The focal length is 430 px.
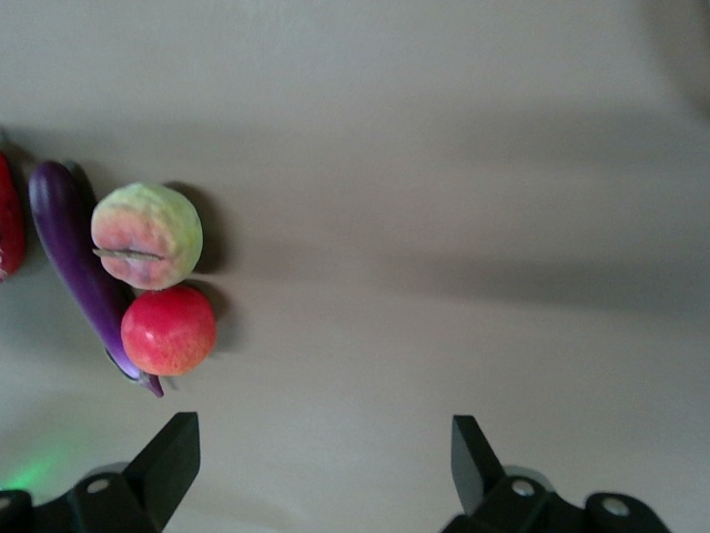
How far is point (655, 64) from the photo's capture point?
0.236m

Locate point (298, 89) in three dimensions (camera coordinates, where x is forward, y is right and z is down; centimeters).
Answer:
(29.1, -4.0, -12.1)

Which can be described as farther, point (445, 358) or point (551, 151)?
point (445, 358)

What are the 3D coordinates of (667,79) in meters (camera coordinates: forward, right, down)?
(0.238, 0.173, -0.106)

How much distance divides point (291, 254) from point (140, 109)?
160 millimetres

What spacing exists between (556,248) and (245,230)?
0.775 feet

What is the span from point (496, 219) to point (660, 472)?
26.1cm

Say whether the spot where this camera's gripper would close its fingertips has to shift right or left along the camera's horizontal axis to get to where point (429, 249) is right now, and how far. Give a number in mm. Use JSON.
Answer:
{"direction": "right", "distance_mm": 64}

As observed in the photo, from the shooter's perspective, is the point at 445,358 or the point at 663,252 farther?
the point at 445,358

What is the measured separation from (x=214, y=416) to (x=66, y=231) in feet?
0.782

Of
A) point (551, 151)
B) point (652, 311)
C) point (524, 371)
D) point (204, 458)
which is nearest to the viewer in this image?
point (551, 151)

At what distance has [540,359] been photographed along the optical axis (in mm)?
335

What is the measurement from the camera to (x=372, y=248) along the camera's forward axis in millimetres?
330

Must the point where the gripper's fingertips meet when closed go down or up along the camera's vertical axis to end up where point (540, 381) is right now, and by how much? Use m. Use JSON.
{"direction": "down", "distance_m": 0.031}

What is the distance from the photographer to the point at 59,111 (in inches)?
13.63

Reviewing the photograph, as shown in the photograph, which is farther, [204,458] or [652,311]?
[204,458]

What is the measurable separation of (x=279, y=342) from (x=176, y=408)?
177 millimetres

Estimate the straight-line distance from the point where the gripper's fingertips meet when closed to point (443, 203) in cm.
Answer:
18.6

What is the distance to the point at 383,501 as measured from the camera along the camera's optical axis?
1.500ft

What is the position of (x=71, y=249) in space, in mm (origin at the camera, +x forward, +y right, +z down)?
(371, -250, -16)

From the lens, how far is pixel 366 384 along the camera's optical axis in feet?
1.285

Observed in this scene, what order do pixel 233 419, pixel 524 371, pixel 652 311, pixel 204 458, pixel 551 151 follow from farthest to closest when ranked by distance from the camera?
pixel 204 458, pixel 233 419, pixel 524 371, pixel 652 311, pixel 551 151

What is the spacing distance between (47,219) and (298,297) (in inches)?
8.67

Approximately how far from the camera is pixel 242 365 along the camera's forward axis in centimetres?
42.2

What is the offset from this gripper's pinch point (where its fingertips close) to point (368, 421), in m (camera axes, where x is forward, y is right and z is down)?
(0.248, 0.021, 0.087)

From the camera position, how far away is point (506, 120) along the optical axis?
26.7 centimetres

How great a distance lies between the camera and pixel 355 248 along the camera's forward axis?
13.12 inches
